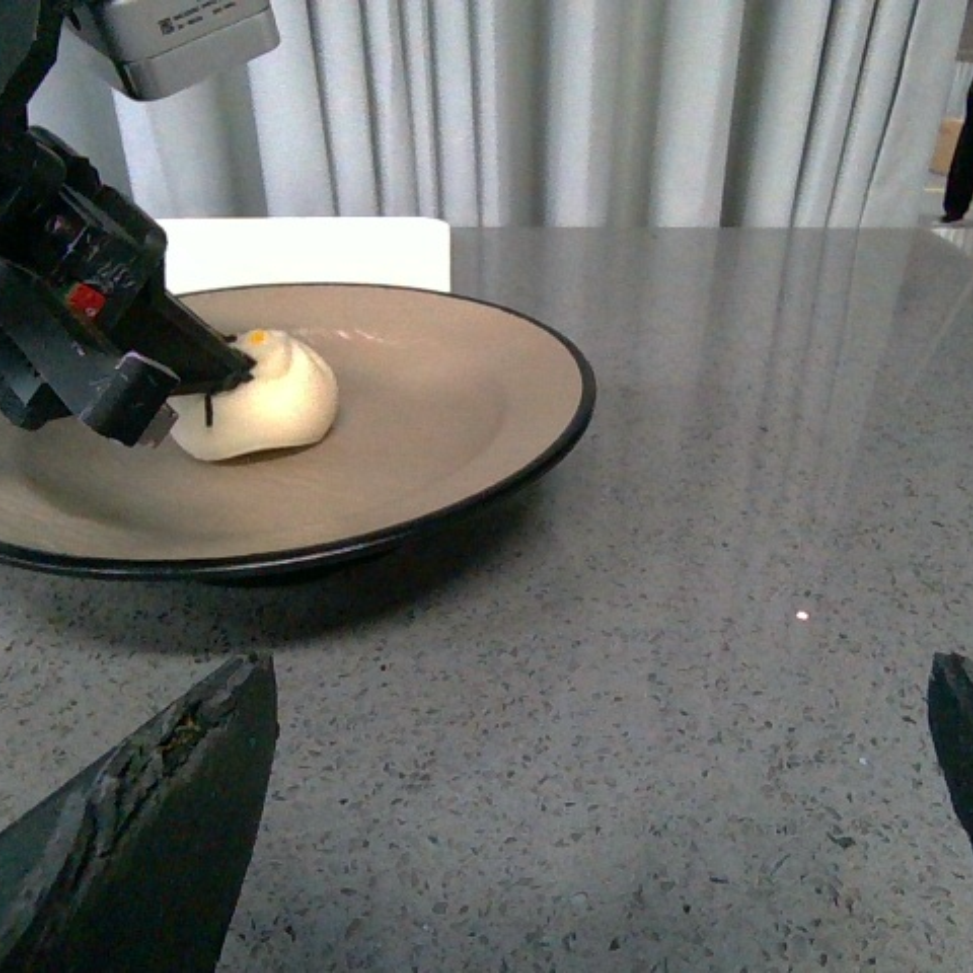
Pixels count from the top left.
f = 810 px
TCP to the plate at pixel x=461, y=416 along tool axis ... 20.3 centimetres
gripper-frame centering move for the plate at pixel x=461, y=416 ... 3.1 centimetres left / 5.7 centimetres down
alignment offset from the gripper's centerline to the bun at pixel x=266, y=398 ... 9.1 centimetres left / 3.4 centimetres down
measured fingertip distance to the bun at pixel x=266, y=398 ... 19.3 centimetres
